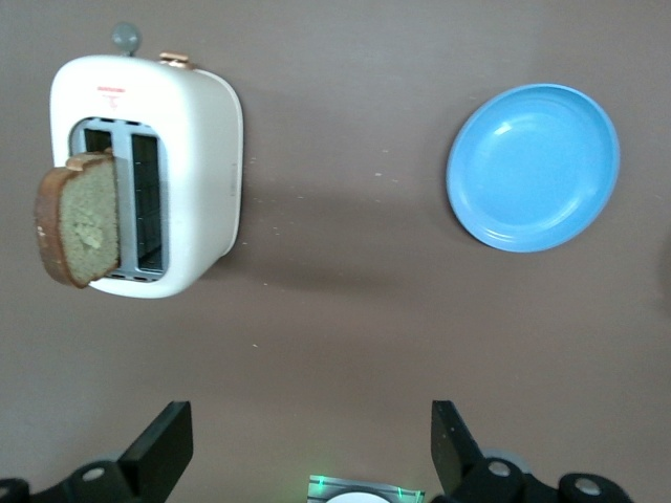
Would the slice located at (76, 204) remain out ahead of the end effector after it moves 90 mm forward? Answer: Yes.
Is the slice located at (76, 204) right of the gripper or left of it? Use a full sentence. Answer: To bring the tool in line with the slice located at (76, 204), nudge it left.
